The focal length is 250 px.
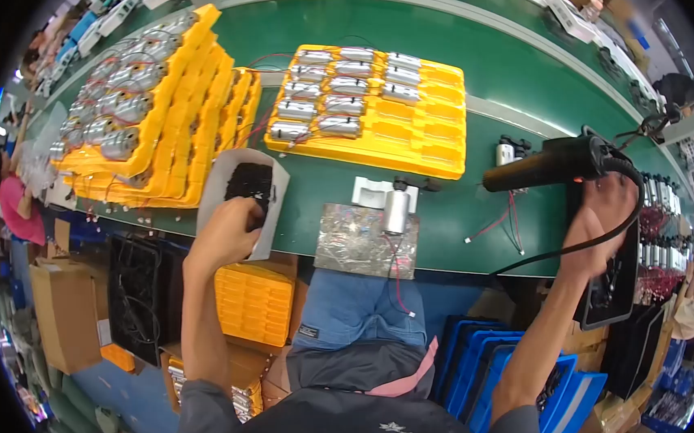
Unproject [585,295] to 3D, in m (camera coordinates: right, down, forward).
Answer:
(0.413, 0.133, 0.265)

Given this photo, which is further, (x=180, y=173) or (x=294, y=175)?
(x=294, y=175)

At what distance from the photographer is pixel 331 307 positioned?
449mm

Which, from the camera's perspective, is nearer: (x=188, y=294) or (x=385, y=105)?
(x=188, y=294)

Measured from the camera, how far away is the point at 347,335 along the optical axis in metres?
0.426

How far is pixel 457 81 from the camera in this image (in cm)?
39.0

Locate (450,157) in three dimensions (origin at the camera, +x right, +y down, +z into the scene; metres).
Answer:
(0.166, -0.098, 0.373)

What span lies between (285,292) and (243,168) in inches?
20.88

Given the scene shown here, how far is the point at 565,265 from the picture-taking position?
0.206 metres

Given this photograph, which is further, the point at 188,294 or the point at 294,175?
the point at 294,175

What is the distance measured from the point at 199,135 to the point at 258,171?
122mm

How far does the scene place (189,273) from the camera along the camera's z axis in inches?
9.49

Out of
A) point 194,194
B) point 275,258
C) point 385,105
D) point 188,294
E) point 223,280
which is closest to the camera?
point 188,294

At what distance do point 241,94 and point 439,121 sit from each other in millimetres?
340

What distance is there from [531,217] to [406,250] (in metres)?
0.280

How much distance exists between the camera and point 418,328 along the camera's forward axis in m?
0.456

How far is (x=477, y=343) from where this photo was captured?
71.1 centimetres

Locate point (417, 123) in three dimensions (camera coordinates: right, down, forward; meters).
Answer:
(0.115, -0.157, 0.386)

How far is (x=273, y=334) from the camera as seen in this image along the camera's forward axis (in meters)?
0.764

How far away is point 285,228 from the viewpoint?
382mm

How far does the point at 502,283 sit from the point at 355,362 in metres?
1.011

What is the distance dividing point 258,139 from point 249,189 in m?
0.086

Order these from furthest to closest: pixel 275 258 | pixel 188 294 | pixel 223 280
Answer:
pixel 275 258 > pixel 223 280 > pixel 188 294
